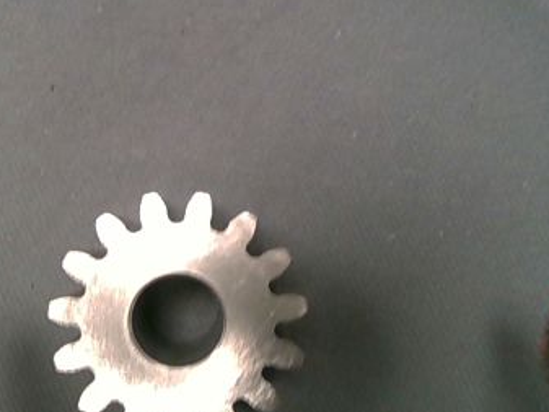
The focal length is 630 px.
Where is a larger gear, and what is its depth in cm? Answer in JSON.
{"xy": [176, 396], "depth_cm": 10.1}
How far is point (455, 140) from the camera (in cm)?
12.9
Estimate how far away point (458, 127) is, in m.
0.13
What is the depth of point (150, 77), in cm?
13.1
